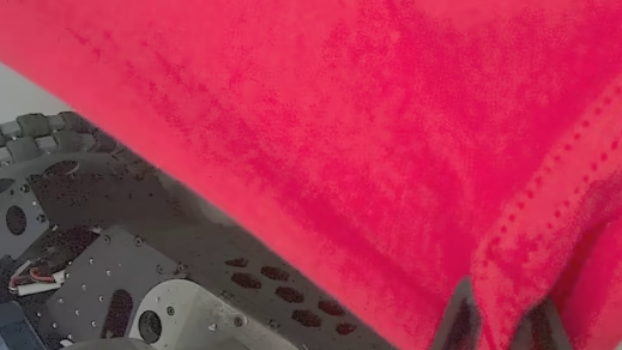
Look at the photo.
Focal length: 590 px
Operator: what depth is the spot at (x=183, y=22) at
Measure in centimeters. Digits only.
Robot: 18.1
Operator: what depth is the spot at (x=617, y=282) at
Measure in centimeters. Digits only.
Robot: 10.7
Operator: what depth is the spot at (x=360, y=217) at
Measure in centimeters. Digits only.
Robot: 14.4
